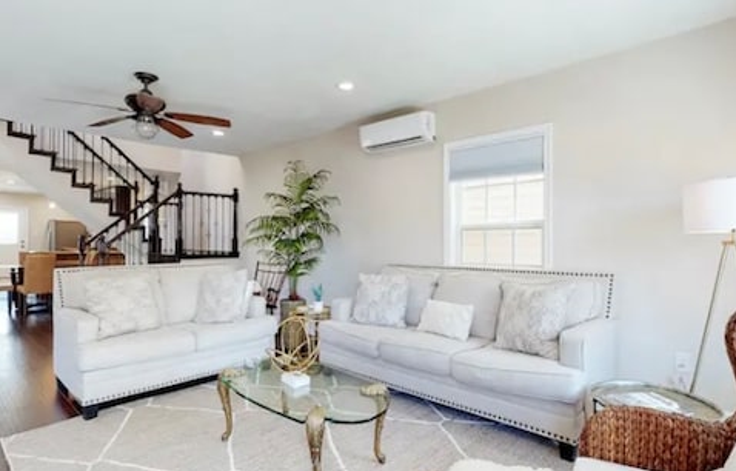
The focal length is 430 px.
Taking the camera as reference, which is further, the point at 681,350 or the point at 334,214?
the point at 334,214

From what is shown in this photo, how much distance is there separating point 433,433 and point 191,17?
10.0 ft

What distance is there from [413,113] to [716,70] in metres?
2.42

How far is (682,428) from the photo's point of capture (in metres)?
1.52

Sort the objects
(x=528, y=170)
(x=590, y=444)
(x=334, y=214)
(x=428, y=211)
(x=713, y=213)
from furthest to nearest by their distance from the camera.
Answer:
(x=334, y=214) → (x=428, y=211) → (x=528, y=170) → (x=713, y=213) → (x=590, y=444)

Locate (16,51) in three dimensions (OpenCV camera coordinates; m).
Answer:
(-2.52, -1.32, 3.09)

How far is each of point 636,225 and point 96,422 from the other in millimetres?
4032

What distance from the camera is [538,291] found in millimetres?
2983

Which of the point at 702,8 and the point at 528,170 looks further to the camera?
the point at 528,170

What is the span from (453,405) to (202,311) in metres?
2.39

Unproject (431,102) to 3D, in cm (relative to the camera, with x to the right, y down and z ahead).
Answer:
(63, -133, 429)

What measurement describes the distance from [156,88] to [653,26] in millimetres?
3905

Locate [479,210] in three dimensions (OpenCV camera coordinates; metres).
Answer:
(1.06, -0.24, 4.11)

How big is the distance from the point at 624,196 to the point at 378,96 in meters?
2.27

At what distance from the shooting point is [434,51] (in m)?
3.14

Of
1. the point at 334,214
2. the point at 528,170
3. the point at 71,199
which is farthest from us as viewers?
the point at 71,199

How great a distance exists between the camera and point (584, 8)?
254cm

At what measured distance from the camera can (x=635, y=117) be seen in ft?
10.2

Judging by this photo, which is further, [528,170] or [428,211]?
[428,211]

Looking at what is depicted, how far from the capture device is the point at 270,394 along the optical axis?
8.25 feet

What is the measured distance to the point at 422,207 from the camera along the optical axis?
14.6ft

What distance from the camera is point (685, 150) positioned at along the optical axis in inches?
114

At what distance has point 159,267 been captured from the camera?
13.7 feet
